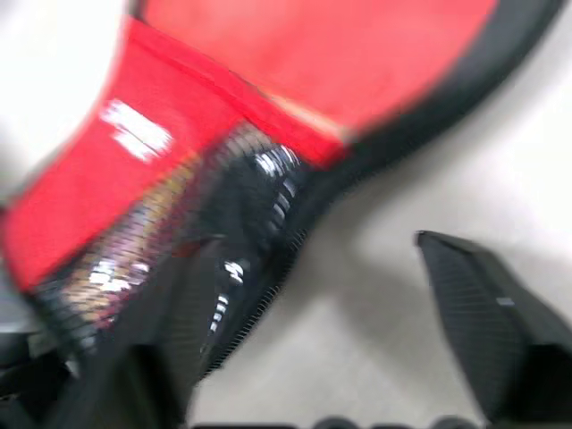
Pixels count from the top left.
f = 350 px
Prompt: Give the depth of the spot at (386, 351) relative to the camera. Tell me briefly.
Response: Roughly 0.122 m.

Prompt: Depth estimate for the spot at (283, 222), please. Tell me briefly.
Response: Roughly 0.120 m.

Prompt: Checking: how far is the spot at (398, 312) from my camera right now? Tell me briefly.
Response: Roughly 0.123 m.

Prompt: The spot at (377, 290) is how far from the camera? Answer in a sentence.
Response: Its depth is about 0.127 m.

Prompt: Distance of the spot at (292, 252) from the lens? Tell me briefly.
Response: 0.123 m, roughly.

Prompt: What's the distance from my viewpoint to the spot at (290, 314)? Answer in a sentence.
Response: Its depth is about 0.134 m.

